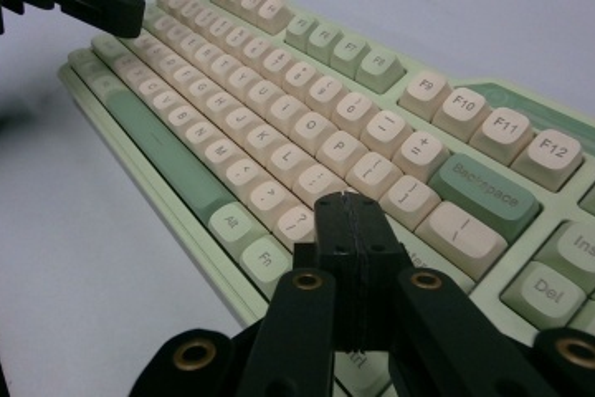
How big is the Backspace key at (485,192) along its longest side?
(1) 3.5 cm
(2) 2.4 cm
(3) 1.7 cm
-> (1)
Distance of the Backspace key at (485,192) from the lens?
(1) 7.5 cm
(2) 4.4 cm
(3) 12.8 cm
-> (3)
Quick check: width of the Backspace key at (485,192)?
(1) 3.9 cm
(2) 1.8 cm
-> (2)
